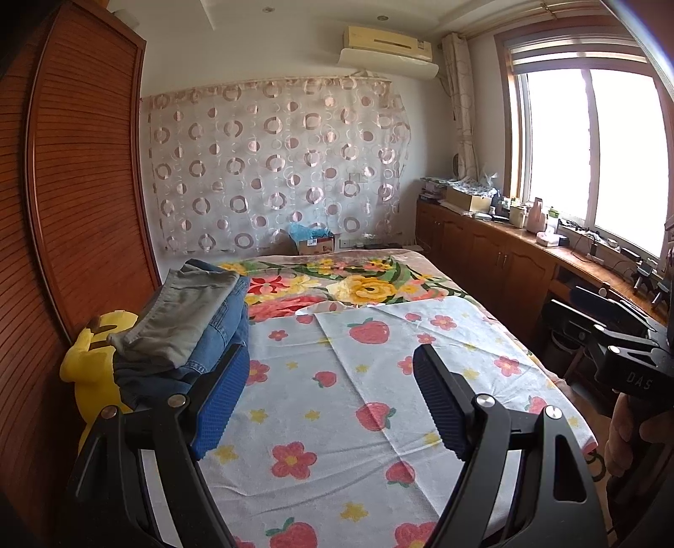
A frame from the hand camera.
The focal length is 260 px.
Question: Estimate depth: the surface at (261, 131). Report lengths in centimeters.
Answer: about 173.1cm

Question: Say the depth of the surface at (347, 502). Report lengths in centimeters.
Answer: about 19.5cm

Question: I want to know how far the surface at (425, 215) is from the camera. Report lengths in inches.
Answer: about 83.6in

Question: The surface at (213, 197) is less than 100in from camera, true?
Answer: yes

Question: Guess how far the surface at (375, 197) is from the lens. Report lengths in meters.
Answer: about 2.110m

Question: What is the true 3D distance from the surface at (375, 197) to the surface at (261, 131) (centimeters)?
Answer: about 108.4cm

